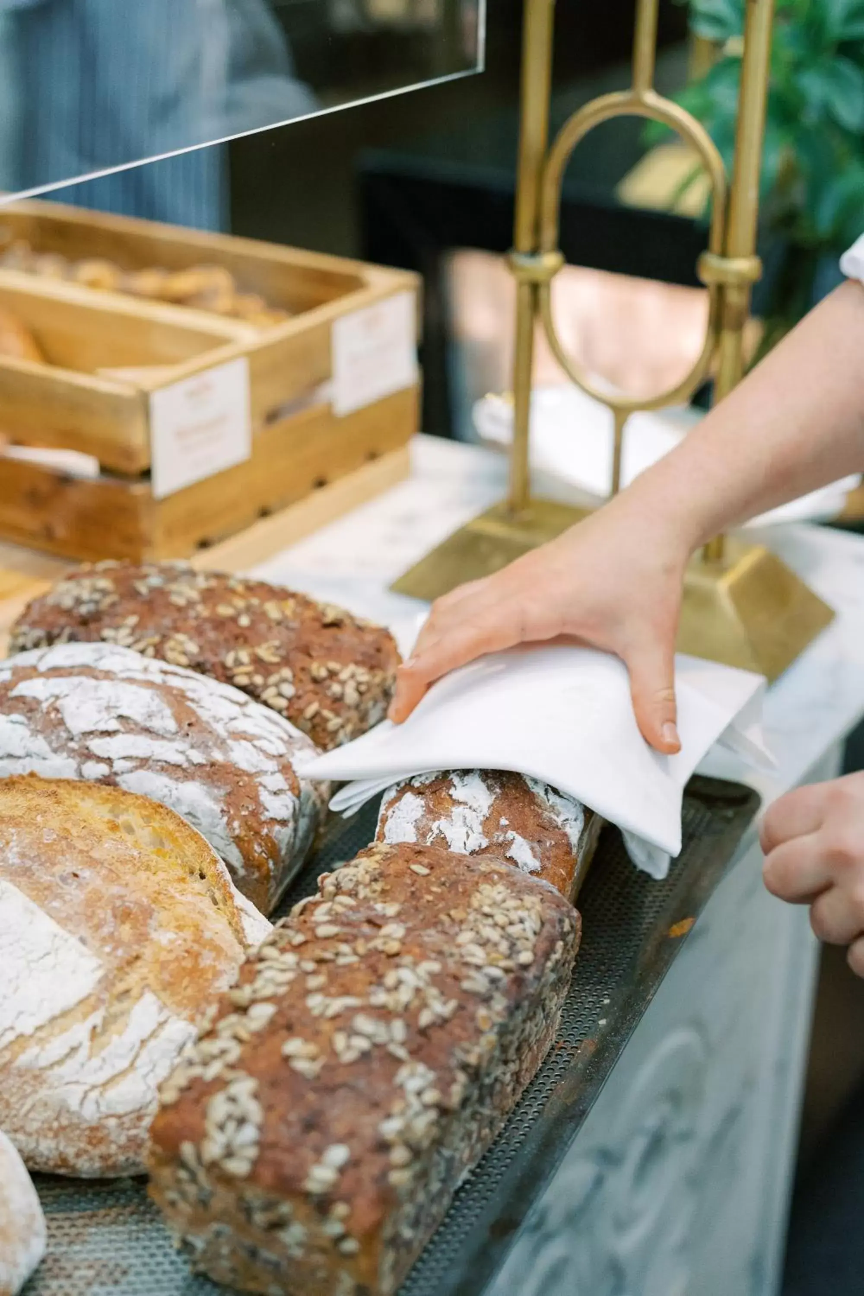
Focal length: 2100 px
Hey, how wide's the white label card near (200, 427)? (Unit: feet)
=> 0.3
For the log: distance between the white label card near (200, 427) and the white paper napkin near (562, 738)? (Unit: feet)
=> 1.7
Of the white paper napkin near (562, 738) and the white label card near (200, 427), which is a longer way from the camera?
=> white label card
